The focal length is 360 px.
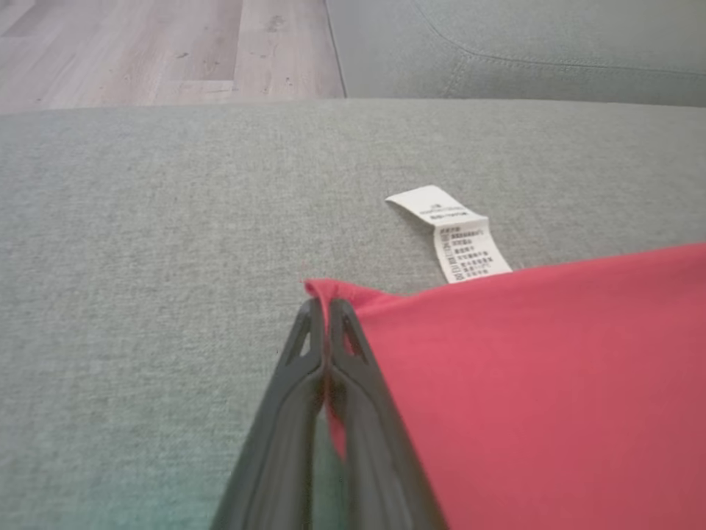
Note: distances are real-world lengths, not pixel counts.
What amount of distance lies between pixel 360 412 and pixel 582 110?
0.869 ft

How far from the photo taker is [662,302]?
141mm

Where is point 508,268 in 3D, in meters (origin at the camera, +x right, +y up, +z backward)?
(0.061, -0.001, -0.147)

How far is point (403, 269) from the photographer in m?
0.142

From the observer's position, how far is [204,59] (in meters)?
0.988

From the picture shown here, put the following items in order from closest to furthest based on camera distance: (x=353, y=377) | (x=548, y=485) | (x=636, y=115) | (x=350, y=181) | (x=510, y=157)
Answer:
(x=353, y=377)
(x=548, y=485)
(x=350, y=181)
(x=510, y=157)
(x=636, y=115)

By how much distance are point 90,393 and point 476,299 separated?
5.19 inches

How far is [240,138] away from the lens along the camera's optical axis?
192 millimetres

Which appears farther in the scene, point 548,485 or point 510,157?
point 510,157

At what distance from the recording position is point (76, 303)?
0.120 meters

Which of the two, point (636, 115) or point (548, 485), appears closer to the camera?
point (548, 485)

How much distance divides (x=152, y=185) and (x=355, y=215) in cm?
9.5

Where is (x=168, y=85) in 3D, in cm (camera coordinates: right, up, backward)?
(-46.8, 45.6, -89.0)

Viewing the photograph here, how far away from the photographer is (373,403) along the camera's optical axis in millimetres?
69

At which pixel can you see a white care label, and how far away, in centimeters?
(454,235), 15.3 centimeters

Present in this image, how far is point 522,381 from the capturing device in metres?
0.117

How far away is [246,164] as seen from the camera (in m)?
0.176

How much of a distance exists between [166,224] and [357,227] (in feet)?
0.263
